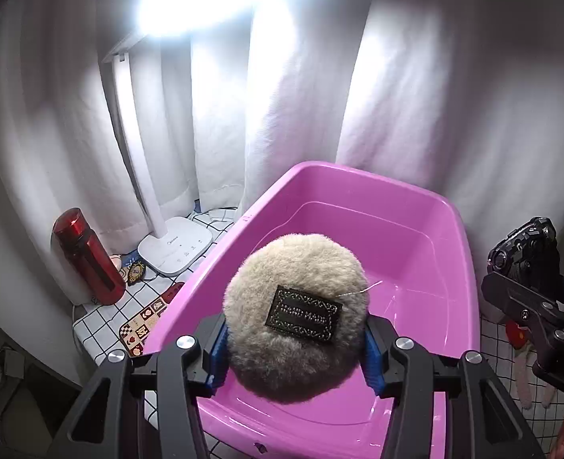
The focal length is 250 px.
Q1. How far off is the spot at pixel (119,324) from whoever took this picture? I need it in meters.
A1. I'd estimate 0.341 meters.

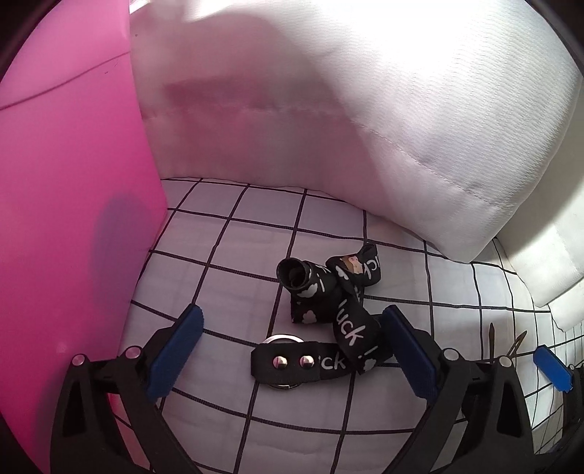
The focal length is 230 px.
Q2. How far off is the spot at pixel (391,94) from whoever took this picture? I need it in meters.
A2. I'd estimate 0.087 meters.

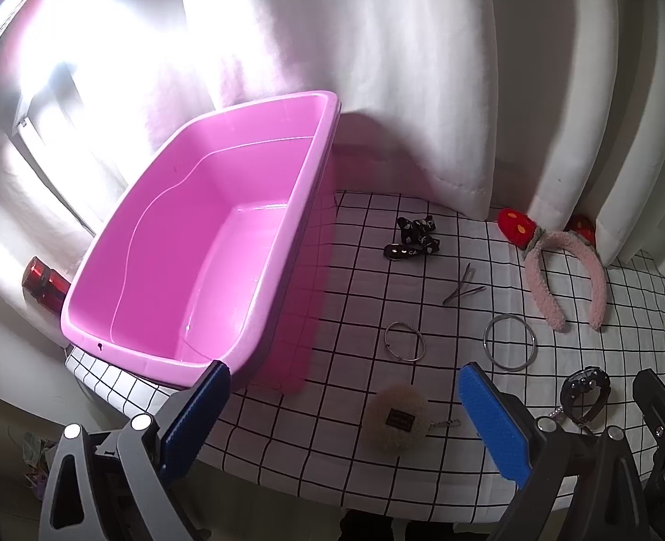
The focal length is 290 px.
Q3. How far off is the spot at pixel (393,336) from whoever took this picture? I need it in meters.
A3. I'd estimate 0.323 meters.

